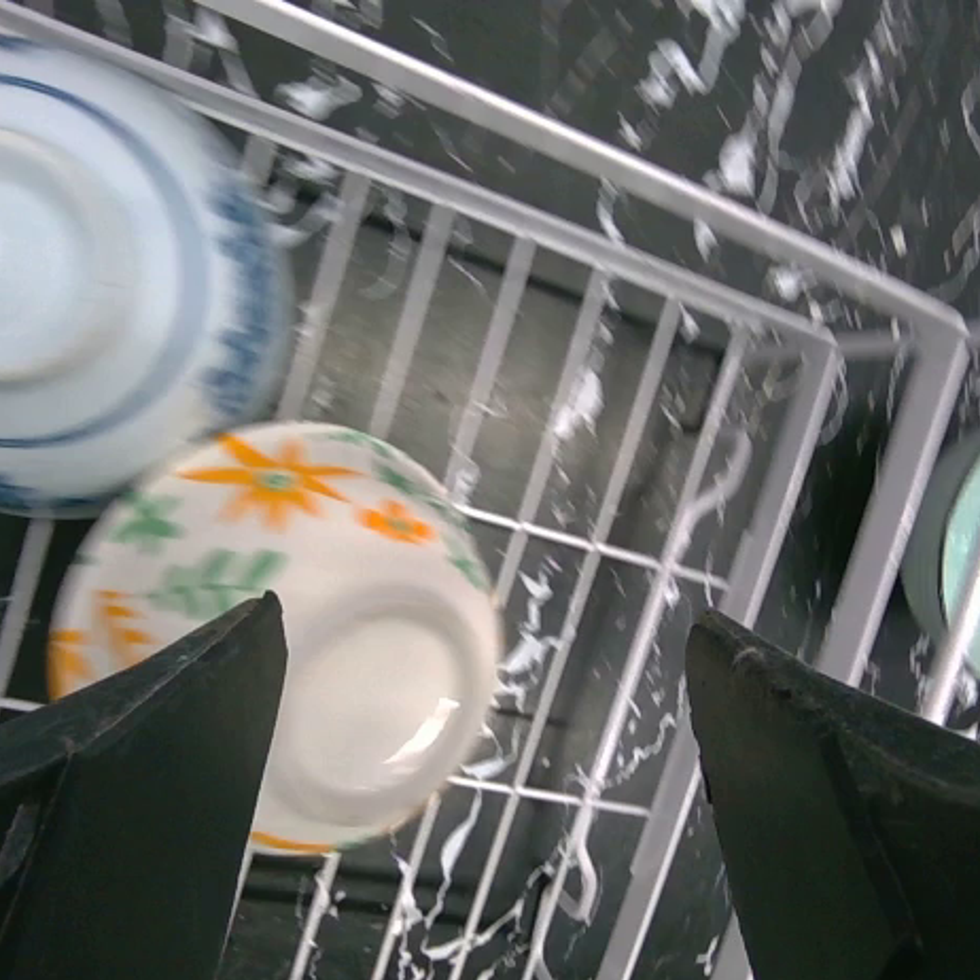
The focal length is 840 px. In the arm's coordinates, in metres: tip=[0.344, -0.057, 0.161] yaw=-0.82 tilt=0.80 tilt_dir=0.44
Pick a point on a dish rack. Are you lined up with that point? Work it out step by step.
Dish rack: pixel (928, 393)
Going straight down, the gripper lands at: (426, 574)
Gap right in the picture: about 0.137 m
Gap up in the picture: about 0.042 m
Picture right, in the arm's axes = (cos(yaw), sin(yaw)) = (cos(-0.82), sin(-0.82)) = (0.682, -0.731)
Picture up, in the arm's axes = (-sin(yaw), cos(yaw)) = (0.731, 0.682)
Move = gap right * picture right + gap up * picture up = 0.137 * (0.682, -0.731) + 0.042 * (0.731, 0.682) = (0.124, -0.072) m
New position = tip + move = (0.344, -0.057) + (0.124, -0.072) = (0.468, -0.129) m
Distance to move = sqrt(0.124^2 + (-0.072)^2) = 0.143 m
Lined up (within 0.02 m)? 0.143 >= 0.02, so no
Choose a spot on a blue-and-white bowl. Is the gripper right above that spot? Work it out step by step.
Blue-and-white bowl: pixel (62, 281)
Going straight down, the gripper lands at: (426, 574)
Gap right in the picture: about -0.074 m
Gap up in the picture: about 0.063 m
Picture right, in the arm's axes = (cos(yaw), sin(yaw)) = (cos(-0.82), sin(-0.82)) = (0.682, -0.731)
Picture up, in the arm's axes = (-sin(yaw), cos(yaw)) = (0.731, 0.682)
Move = gap right * picture right + gap up * picture up = -0.074 * (0.682, -0.731) + 0.063 * (0.731, 0.682) = (-0.004, 0.097) m
New position = tip + move = (0.344, -0.057) + (-0.004, 0.097) = (0.340, 0.040) m
Distance to move = sqrt((-0.004)^2 + 0.097^2) = 0.097 m
Lined up (within 0.02 m)? 0.097 >= 0.02, so no
